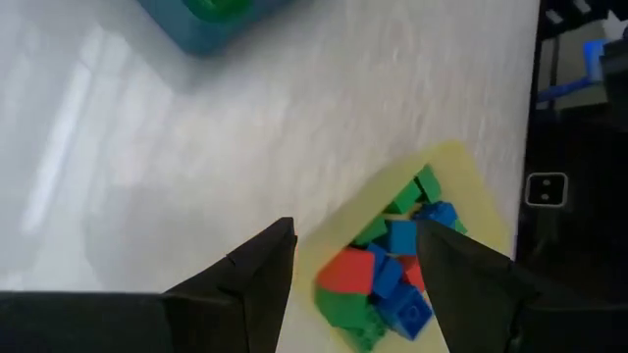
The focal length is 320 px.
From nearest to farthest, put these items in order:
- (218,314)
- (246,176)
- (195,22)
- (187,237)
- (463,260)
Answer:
(218,314) → (463,260) → (195,22) → (187,237) → (246,176)

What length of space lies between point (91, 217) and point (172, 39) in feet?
0.44

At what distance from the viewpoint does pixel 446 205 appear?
1.020ft

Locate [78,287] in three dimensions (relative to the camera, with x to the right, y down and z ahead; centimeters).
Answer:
(-14.8, 6.7, 19.6)

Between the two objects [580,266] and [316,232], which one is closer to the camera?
[316,232]

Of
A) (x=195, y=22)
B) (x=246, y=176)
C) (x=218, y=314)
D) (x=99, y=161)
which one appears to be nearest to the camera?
(x=218, y=314)

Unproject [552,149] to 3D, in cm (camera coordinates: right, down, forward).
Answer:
(32.2, -4.2, 42.8)

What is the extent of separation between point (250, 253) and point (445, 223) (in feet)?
0.88

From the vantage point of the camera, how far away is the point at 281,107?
0.875 feet

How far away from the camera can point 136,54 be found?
219mm

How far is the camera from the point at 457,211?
12.44 inches

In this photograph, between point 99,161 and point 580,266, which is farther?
point 580,266

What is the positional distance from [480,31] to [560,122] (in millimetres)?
173

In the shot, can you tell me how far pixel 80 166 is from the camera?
200mm

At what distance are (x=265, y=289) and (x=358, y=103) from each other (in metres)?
0.26

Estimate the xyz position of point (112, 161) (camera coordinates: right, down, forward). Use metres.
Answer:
(-0.135, -0.013, 0.208)

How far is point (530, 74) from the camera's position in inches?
18.11

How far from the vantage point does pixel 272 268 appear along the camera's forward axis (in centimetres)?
7.8

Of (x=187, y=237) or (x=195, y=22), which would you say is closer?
(x=195, y=22)

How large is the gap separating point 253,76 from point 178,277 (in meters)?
0.16

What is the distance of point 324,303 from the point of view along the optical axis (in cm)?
25.1

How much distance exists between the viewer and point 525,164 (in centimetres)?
44.0

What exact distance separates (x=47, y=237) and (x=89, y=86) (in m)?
0.10
